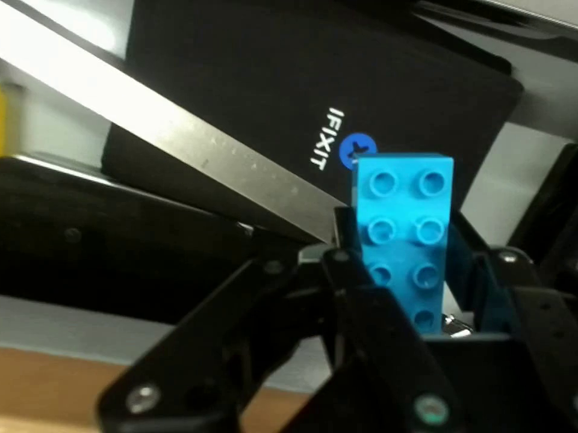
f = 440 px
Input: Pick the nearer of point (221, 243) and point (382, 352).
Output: point (382, 352)
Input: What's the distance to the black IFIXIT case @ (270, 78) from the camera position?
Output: 0.244 m
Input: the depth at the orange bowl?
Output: not in this picture
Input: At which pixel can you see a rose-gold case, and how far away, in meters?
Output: not in the image
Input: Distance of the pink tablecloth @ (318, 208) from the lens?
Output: not found
